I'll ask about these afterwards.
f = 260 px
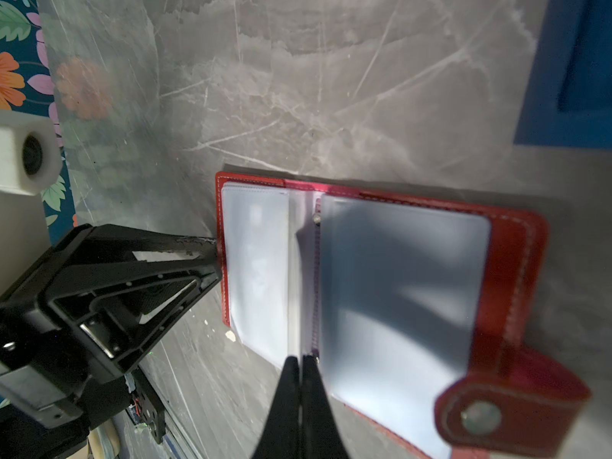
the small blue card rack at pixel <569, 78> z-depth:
6.6 centimetres
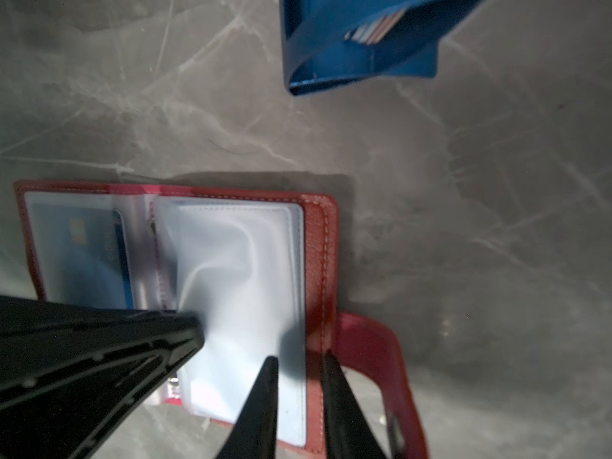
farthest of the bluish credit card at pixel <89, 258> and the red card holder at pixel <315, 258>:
the bluish credit card
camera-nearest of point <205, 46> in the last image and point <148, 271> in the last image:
point <205, 46> in the last image
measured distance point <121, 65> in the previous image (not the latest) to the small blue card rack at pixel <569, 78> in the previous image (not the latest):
30.2 centimetres
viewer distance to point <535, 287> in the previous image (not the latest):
8.4 centimetres
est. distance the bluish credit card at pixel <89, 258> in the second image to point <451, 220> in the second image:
15.3 centimetres
